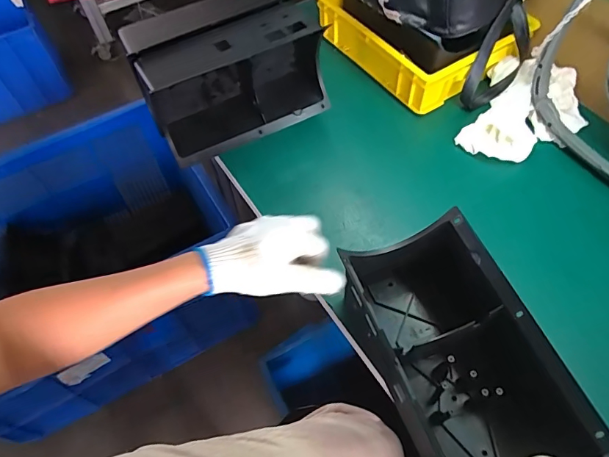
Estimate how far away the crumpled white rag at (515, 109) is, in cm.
71.6
